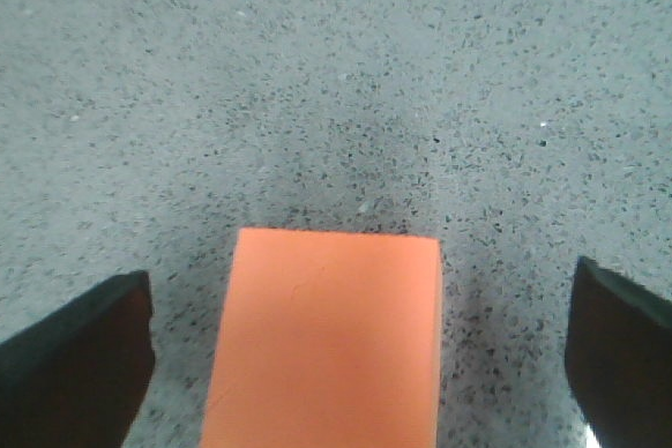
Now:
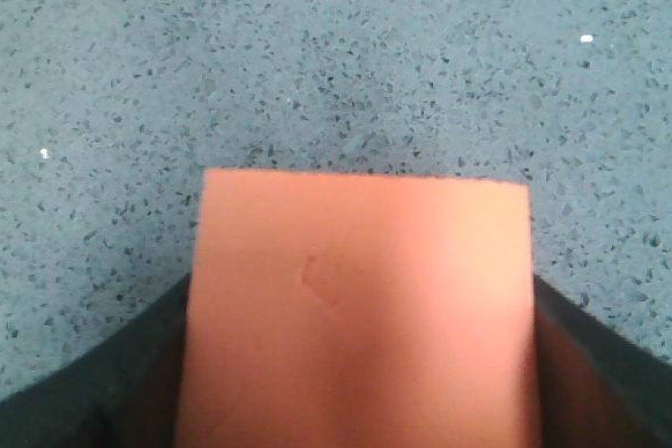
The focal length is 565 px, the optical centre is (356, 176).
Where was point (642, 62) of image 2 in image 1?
[586, 141]
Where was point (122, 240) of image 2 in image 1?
[196, 280]
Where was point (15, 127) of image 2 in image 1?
[116, 195]
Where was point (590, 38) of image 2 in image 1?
[547, 123]
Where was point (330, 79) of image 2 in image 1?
[350, 155]
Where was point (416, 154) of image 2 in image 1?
[414, 212]
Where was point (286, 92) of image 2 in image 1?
[317, 166]
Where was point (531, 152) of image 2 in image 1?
[501, 211]
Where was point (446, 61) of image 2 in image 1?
[437, 141]
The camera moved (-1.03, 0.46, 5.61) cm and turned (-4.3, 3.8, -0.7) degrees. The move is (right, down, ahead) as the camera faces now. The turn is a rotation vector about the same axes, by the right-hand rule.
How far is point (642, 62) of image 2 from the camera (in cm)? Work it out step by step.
Same point in image 1: (586, 141)
Lens distortion: small
Corrected for the turn = (586, 141) rotated by (4.3, -3.8, 0.7) degrees = (546, 102)
Disparity in x = 546 − 642 = -96 px
Pixels from centre = 546 − 356 = 190 px
Depth = (focal length × move right − pixels from centre × move ahead) ÷ disparity = (565 × (-1.03) − 190 × 5.61) ÷ (-96) = (-581.95 − 1065.9) ÷ (-96) = -1647.85 ÷ (-96) = 17.2 cm
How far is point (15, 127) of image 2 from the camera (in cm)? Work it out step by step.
Same point in image 1: (116, 195)
Lens distortion: small
Corrected for the turn = (116, 195) rotated by (4.3, -3.8, 0.7) degrees = (70, 149)
Disparity in x = 70 − 15 = 55 px
Pixels from centre = 70 − 356 = -286 px
Depth = (focal length × move right − pixels from centre × move ahead) ÷ disparity = (565 × (-1.03) − (-286) × 5.61) ÷ 55 = (-581.95 − (-1604.46)) ÷ 55 = 1022.51 ÷ 55 = 18.6 cm
